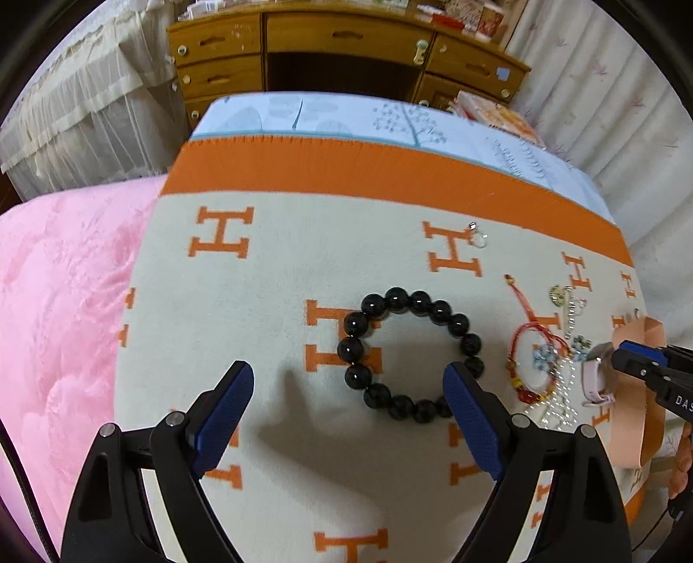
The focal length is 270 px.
The point at (297, 292) is at a depth of 166 millimetres.
The point at (140, 409) is at a depth of 123 millimetres.
The point at (199, 408) is at a depth of 75 millimetres.
The point at (206, 272) is at a depth of 163 millimetres.
The point at (552, 339) is at a depth of 176 millimetres.
The point at (348, 429) is at a depth of 140 millimetres.
Going straight from the point at (140, 409) to the point at (206, 272) covers 106 millimetres.
